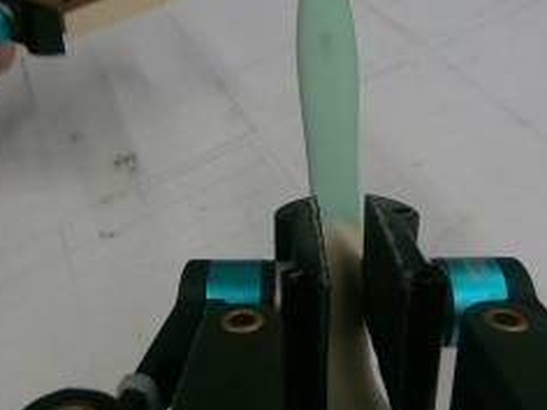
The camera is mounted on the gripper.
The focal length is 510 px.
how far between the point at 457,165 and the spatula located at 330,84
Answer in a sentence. A string stretched from the point at 457,165 to the spatula located at 330,84 would measure 149 mm.
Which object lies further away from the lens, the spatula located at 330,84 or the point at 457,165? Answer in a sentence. Depth comparison of the spatula located at 330,84 and the point at 457,165: the farther is the point at 457,165.
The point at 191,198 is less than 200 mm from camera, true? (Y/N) N.
